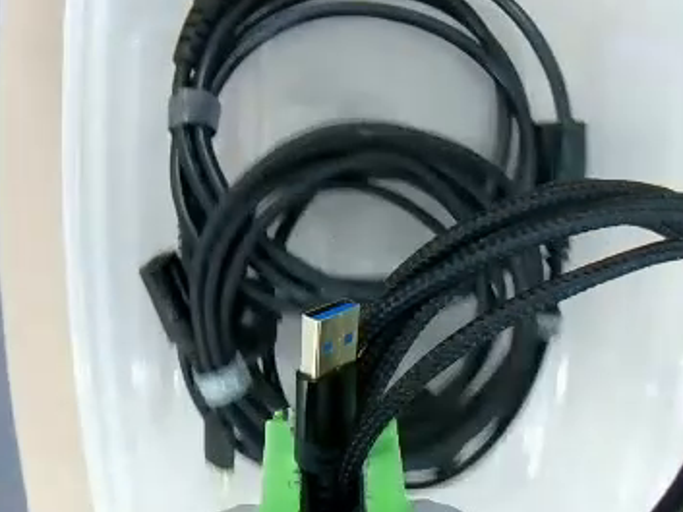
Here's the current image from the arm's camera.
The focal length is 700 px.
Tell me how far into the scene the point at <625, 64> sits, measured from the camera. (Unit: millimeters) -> It's about 264 mm away.
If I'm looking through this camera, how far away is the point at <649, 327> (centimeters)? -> Looks like 32.9 cm.
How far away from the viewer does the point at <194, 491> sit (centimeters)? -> It's 33.1 cm away.
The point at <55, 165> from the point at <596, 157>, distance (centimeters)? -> roughly 24.7 cm
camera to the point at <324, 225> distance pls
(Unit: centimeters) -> 31.3 cm.
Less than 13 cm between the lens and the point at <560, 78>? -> No.
